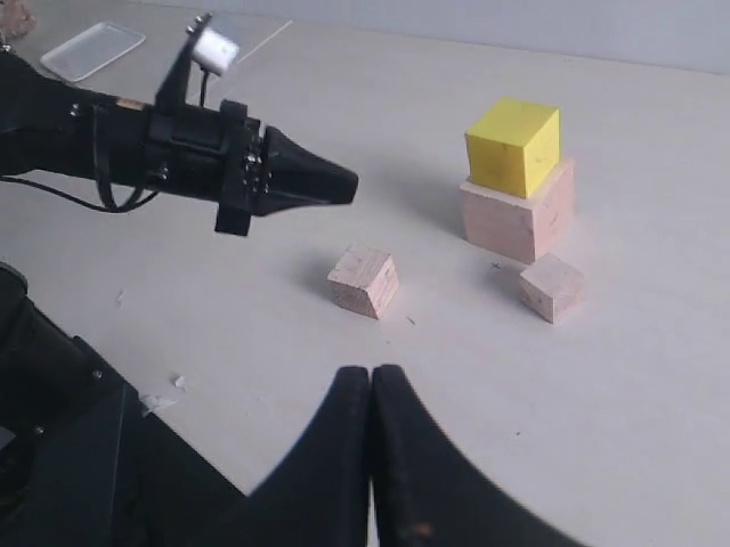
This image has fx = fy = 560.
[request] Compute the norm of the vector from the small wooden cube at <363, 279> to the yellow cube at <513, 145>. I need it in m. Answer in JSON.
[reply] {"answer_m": 0.187}
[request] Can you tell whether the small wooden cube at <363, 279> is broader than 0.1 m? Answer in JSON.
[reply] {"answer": false}
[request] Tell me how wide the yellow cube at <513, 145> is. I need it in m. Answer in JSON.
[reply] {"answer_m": 0.090}
